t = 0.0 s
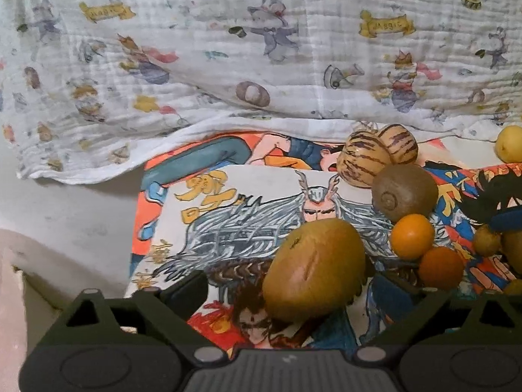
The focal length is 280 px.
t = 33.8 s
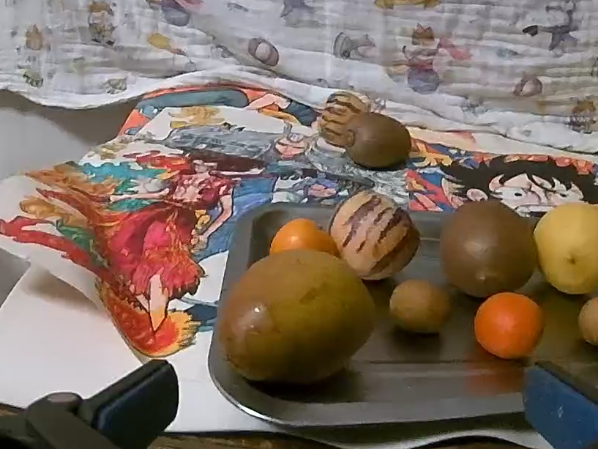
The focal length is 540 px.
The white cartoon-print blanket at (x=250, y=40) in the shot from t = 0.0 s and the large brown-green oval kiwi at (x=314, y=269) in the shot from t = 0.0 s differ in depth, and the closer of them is the large brown-green oval kiwi.
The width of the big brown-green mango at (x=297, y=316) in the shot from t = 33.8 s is 2.3 inches.
